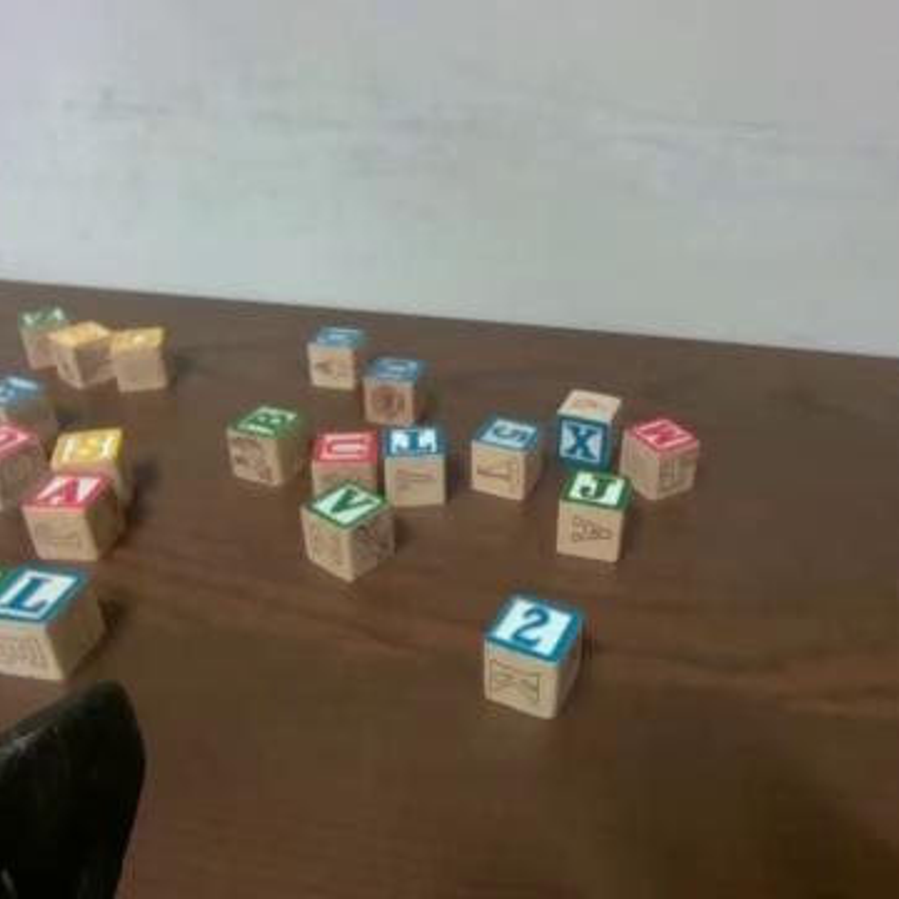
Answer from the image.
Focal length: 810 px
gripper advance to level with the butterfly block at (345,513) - 24 cm.
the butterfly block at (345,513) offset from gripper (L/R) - Left by 8 cm.
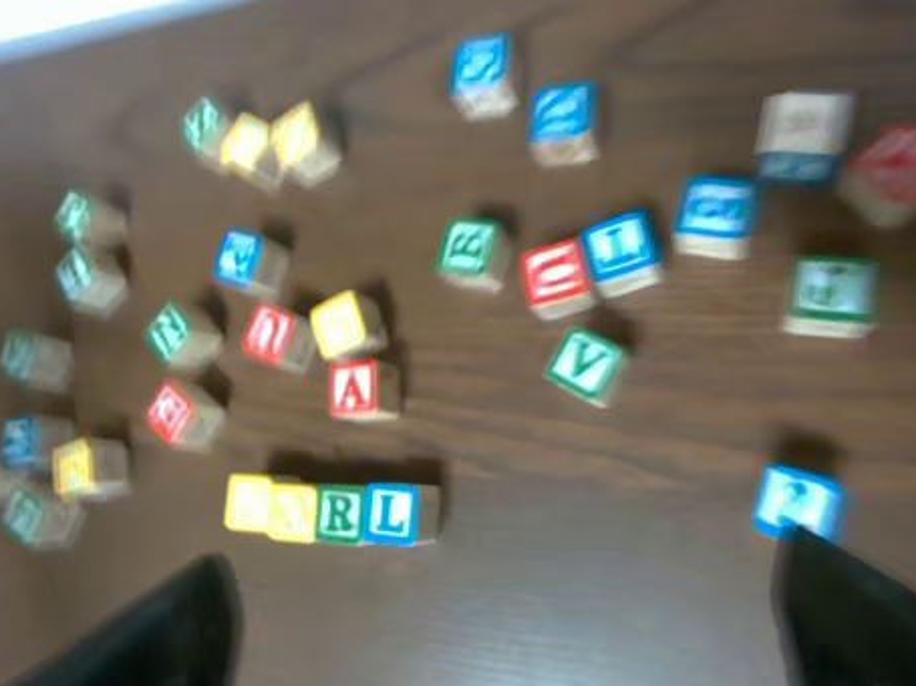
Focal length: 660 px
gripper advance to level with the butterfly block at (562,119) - 30 cm.
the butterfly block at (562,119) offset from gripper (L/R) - Right by 4 cm.
